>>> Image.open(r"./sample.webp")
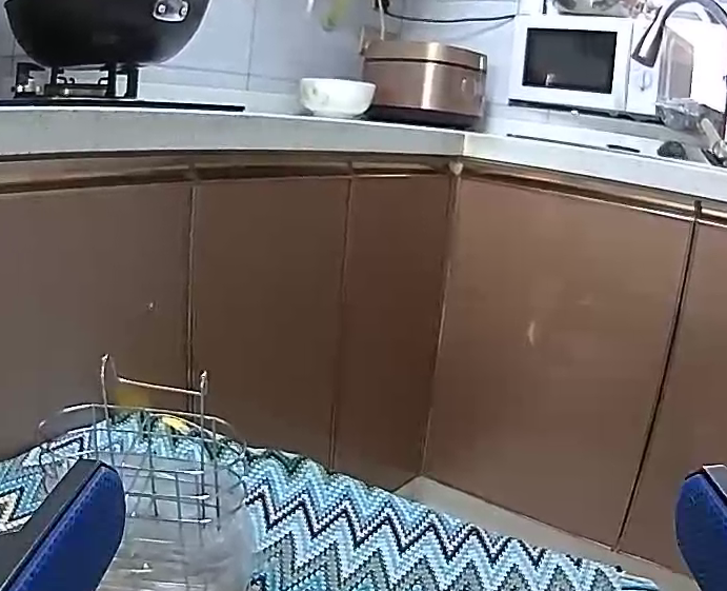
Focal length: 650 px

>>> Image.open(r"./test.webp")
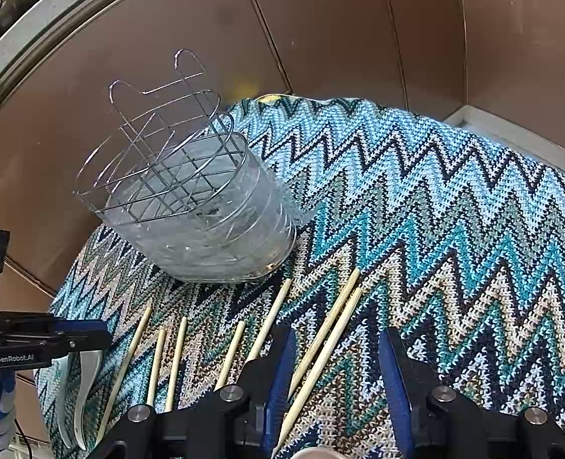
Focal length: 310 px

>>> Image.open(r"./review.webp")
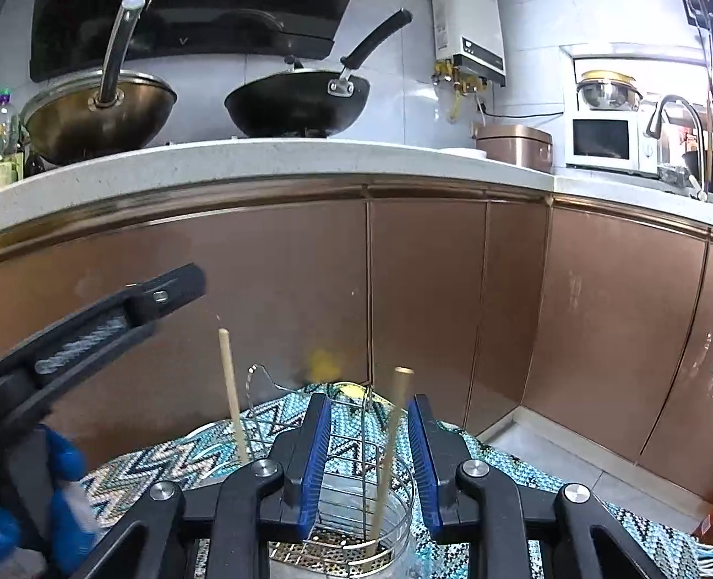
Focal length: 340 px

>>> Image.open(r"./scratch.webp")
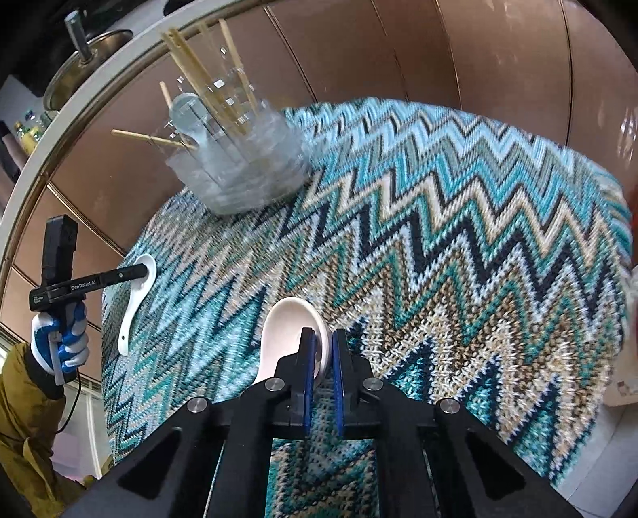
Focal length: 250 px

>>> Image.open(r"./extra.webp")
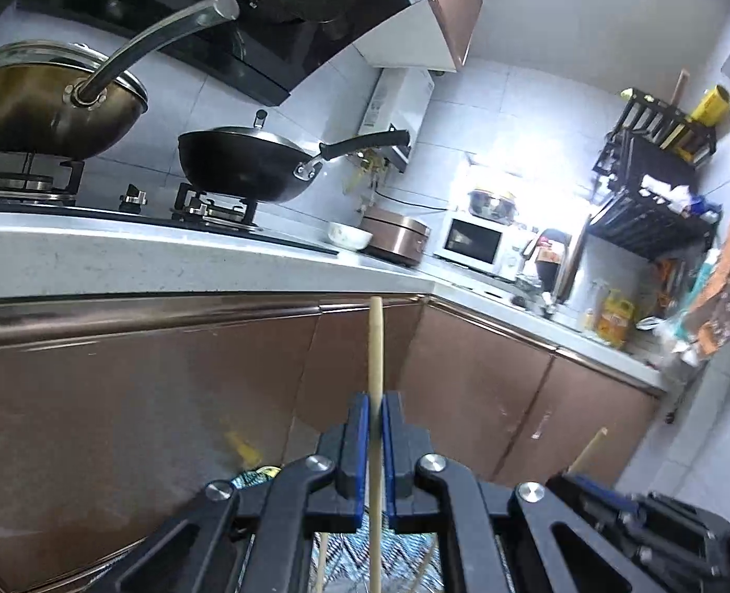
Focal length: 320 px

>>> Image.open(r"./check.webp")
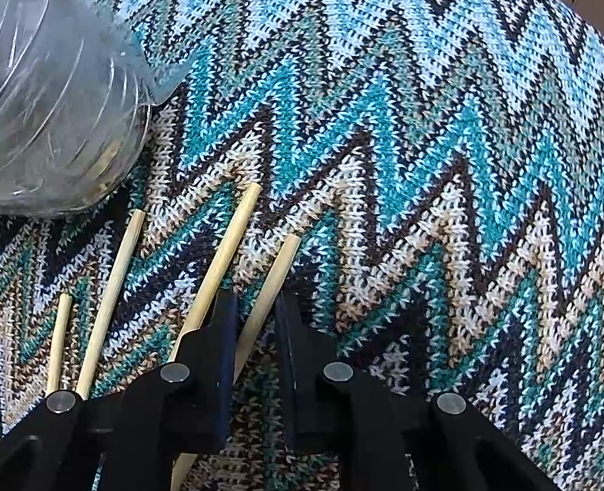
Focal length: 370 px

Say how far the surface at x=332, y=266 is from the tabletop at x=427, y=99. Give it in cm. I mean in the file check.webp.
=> Around 7.5 centimeters.
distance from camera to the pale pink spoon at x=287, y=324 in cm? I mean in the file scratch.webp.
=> Around 13.5 centimeters.
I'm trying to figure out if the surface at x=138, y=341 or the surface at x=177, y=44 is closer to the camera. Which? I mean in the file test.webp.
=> Should be the surface at x=138, y=341.
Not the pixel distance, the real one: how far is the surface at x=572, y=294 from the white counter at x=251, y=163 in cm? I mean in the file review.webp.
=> My estimate is 81.9 centimeters.
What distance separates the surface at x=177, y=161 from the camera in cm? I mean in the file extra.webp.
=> The depth is 68.3 centimeters.
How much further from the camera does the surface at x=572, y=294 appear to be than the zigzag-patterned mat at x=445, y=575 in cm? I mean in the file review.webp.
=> 58.0 centimeters farther.
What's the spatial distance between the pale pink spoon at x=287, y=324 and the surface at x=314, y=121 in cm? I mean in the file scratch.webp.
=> 34.2 centimeters
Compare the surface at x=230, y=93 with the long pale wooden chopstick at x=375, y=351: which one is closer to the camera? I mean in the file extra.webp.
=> The long pale wooden chopstick at x=375, y=351 is nearer the lens.
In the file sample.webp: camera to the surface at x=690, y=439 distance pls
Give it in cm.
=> Roughly 97.6 centimeters from the viewpoint.
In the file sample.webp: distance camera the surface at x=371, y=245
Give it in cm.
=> The depth is 102.5 centimeters.
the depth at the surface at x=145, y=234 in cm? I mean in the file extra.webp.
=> 20.6 centimeters, roughly.
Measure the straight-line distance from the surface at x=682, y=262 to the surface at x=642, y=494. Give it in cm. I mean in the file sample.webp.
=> ~42.0 centimeters
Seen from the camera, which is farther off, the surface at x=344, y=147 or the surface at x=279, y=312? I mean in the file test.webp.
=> Farther: the surface at x=344, y=147
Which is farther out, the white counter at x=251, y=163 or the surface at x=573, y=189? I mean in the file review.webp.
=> The surface at x=573, y=189, by depth.
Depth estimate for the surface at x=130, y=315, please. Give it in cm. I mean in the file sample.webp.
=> That's 68.7 centimeters.
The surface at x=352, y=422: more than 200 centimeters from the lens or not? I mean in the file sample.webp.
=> No.
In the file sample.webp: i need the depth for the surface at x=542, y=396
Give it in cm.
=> I'd say 114.4 centimeters.
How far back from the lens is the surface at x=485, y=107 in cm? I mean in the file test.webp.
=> I'd estimate 78.2 centimeters.
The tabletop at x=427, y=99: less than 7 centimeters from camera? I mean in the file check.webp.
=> No.
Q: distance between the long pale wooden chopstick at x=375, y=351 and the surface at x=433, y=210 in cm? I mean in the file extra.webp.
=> Looks like 153.9 centimeters.
